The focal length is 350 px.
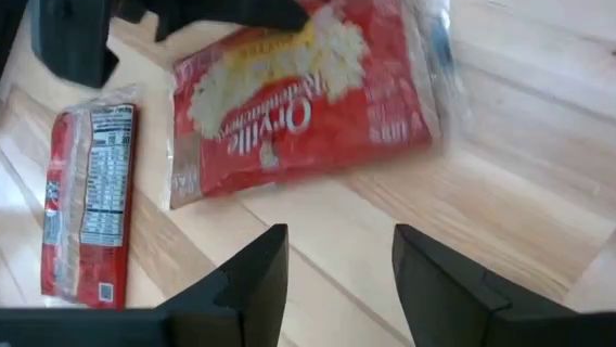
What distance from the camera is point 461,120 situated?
0.16 m

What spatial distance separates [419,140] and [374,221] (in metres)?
0.04

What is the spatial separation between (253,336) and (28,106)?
1.426 feet

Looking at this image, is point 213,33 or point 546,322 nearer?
point 546,322

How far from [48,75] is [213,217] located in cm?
27.9

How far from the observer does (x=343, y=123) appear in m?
0.17

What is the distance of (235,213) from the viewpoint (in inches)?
8.51

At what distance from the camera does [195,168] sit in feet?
0.71

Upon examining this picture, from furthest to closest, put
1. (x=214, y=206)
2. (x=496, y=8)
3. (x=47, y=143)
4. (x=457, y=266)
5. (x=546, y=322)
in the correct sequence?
(x=47, y=143)
(x=214, y=206)
(x=496, y=8)
(x=457, y=266)
(x=546, y=322)

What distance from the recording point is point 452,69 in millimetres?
163

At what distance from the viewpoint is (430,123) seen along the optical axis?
0.16 m

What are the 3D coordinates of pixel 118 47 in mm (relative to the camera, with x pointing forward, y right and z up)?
(300, -163, 109)

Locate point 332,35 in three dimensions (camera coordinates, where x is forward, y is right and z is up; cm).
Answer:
(18.3, 1.3, 7.2)

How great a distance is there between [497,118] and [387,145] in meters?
0.05

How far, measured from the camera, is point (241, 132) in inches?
8.04

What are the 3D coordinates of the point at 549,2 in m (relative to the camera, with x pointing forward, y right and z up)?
(0.147, 0.102, 0.072)

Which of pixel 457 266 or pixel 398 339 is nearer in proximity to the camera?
pixel 457 266

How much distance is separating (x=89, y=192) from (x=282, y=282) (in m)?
0.23

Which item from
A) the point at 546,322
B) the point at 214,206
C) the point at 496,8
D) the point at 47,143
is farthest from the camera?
the point at 47,143

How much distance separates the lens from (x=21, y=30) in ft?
1.31

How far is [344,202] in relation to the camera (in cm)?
18.2

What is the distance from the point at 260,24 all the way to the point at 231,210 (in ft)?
0.36

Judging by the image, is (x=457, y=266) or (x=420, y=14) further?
(x=420, y=14)
